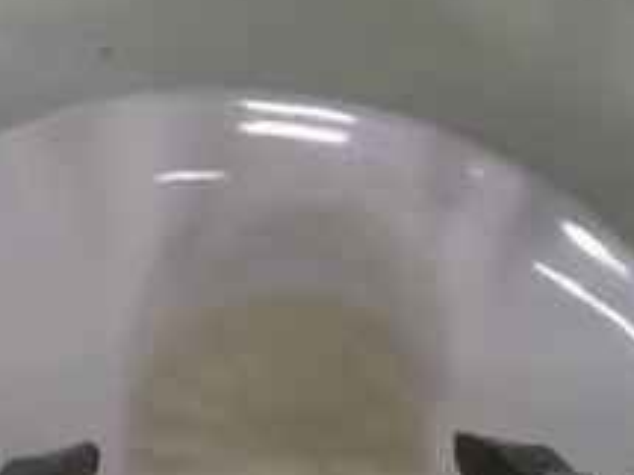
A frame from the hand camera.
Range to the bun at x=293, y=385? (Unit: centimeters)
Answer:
27.1
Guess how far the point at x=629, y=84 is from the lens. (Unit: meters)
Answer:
0.304
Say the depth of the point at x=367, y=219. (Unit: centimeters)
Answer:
27.0
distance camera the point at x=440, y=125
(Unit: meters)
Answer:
0.294
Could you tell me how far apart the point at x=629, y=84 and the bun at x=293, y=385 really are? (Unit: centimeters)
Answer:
13.9
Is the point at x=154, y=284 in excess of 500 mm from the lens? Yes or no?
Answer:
No.
